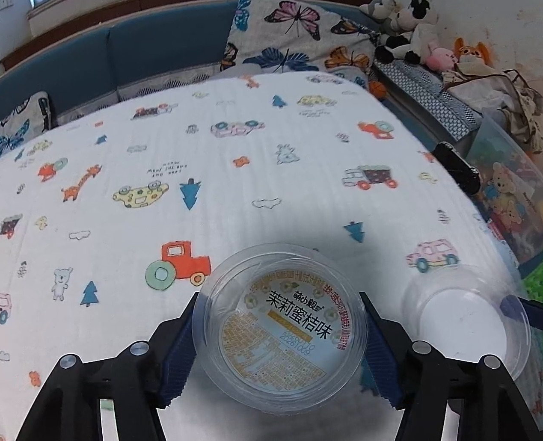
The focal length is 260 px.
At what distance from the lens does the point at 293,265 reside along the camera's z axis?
0.11 metres

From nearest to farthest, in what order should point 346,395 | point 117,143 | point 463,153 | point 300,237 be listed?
point 346,395, point 300,237, point 117,143, point 463,153

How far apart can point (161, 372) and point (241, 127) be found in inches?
9.28

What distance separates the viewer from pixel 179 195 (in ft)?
0.65

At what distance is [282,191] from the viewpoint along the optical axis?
0.20m

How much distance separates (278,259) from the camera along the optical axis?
0.11 metres

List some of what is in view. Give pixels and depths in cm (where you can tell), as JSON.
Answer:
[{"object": "clear toy bin", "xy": [523, 195]}, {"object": "white cartoon-print bedspread", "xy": [193, 161], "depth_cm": 22.0}, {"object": "yellow printed label", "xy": [281, 332], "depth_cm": 10.0}]

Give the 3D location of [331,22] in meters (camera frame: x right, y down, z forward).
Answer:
(0.221, -0.762, 0.778)

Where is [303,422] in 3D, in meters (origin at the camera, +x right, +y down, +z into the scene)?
(0.016, 0.107, 0.109)

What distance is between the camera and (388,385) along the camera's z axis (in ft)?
0.22

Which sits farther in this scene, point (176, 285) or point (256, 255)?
point (176, 285)

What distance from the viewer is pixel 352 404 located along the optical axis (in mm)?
115

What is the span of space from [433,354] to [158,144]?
0.26 meters

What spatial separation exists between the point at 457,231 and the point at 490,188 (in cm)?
61.3

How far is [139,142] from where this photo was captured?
237mm

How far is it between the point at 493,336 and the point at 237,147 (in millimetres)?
271

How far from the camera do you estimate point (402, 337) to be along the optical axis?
79 mm

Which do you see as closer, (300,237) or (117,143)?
(300,237)
